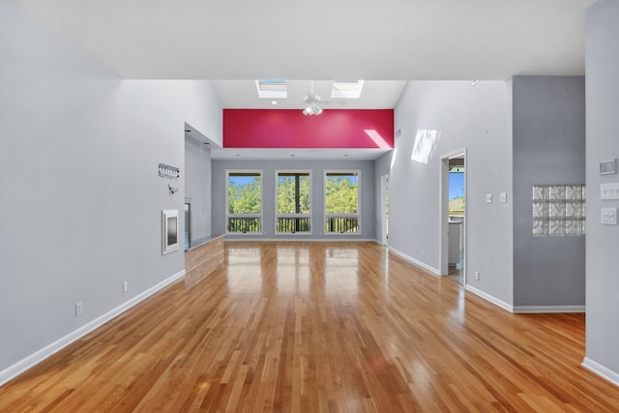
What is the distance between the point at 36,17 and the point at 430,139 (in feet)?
19.6

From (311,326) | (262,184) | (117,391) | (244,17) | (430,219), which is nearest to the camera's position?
(117,391)

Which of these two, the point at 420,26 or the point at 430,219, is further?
the point at 430,219

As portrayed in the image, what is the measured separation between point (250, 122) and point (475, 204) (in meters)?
6.45

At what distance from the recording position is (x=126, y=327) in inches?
143

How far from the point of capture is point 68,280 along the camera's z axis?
3.18m

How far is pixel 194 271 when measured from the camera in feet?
22.0

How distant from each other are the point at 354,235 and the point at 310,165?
281cm

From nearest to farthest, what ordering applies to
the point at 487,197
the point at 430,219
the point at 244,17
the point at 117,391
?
the point at 117,391 < the point at 244,17 < the point at 487,197 < the point at 430,219

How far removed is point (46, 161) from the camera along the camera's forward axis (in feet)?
9.54

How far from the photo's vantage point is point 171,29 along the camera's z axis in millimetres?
3033

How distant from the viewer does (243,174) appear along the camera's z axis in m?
12.1

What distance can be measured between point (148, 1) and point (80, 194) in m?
1.87

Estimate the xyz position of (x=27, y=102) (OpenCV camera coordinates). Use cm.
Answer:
(-216, -80, 271)

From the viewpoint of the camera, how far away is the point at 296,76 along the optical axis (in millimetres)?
4176

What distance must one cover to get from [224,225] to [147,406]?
32.8ft

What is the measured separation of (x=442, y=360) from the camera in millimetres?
2848

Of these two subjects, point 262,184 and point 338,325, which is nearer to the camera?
point 338,325

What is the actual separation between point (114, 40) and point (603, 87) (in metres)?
4.07

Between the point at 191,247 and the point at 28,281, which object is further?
the point at 191,247

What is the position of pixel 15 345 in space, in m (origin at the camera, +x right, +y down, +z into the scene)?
(-2.15, 1.02, 2.59)

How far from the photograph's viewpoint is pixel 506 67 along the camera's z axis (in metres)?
3.89

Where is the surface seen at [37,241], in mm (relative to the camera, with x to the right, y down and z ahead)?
(-2157, 276, 2805)
